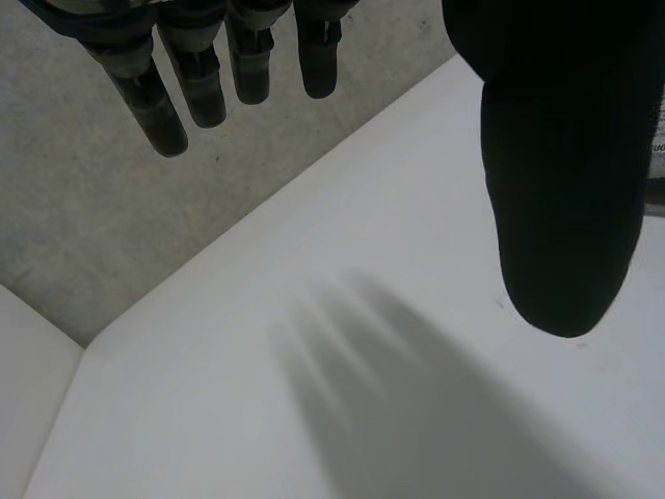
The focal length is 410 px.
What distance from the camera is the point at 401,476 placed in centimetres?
20.7

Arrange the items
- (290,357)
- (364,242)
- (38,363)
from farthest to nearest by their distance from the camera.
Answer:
1. (38,363)
2. (364,242)
3. (290,357)

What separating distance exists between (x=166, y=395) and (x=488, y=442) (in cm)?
32.4

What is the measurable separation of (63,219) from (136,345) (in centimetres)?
22.9

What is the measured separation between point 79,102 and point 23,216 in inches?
7.19

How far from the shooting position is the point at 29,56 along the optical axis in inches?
20.89

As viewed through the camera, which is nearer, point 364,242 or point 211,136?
point 364,242

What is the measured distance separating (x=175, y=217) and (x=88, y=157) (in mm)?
145

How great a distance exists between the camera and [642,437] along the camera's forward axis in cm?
16.6

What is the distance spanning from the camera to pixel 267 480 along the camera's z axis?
255 mm

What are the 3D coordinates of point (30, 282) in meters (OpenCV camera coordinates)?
(-0.454, 0.044, 0.606)

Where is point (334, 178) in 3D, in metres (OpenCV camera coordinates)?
(0.001, -0.111, 0.605)

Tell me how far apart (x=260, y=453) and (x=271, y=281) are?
22.3 cm

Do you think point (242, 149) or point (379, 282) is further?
point (242, 149)

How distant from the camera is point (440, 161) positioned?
474 millimetres

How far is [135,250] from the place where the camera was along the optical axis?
643mm

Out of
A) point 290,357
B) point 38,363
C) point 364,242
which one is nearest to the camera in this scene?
point 290,357

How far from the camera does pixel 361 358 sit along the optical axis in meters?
0.296

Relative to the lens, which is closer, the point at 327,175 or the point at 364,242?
the point at 364,242

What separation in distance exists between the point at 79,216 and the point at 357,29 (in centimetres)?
52.6

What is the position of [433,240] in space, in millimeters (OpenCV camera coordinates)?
(88, -11, 359)

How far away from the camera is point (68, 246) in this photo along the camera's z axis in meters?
0.609

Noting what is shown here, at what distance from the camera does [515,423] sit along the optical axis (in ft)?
0.641
